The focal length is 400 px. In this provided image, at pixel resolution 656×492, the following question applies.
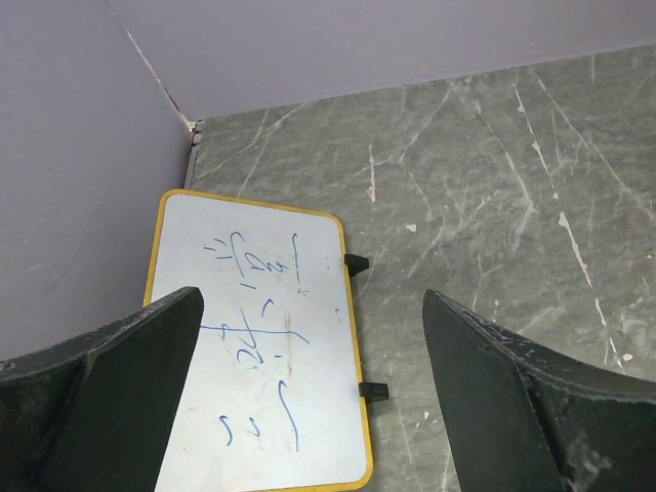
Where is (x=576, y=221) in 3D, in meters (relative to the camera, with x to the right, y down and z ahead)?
(0.295, -0.032, 0.471)

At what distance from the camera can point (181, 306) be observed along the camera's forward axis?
0.128 meters

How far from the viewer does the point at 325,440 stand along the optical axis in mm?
360

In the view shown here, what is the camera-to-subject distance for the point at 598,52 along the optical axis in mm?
596

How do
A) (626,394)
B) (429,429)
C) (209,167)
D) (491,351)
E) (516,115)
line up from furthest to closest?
(209,167) > (516,115) > (429,429) > (491,351) > (626,394)

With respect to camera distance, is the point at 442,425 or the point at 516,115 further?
the point at 516,115

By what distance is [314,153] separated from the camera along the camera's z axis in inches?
23.80

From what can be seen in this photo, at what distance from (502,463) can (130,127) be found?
0.591 m

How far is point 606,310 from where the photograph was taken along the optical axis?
1.366 ft

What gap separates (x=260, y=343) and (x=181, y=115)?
1.592 ft

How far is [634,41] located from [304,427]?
2.313ft

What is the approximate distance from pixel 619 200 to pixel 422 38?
1.124ft

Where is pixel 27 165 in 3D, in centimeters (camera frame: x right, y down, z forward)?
(-28.2, -7.8, 37.4)

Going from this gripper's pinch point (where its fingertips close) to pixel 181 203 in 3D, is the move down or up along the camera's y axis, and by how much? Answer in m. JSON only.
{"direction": "up", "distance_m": 0.067}

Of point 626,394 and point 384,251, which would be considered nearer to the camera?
point 626,394

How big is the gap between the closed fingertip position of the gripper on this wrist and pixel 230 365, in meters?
0.248

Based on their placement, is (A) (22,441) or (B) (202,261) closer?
(A) (22,441)

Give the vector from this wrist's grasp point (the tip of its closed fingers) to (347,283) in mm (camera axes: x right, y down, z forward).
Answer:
(23, 21, 310)

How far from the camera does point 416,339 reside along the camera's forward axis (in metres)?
0.439

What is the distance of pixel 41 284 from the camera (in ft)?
1.227

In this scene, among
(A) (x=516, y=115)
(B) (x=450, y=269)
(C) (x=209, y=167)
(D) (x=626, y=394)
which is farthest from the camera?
(C) (x=209, y=167)

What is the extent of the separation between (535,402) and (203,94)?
69.8 cm

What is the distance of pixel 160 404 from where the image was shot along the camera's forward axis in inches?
4.41

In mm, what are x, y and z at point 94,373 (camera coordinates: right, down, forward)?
(-47, 25, 81)

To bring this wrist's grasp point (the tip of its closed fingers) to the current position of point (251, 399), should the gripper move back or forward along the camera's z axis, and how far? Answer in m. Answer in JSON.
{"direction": "forward", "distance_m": 0.206}

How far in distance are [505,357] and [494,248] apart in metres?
0.425

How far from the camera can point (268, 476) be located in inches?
12.91
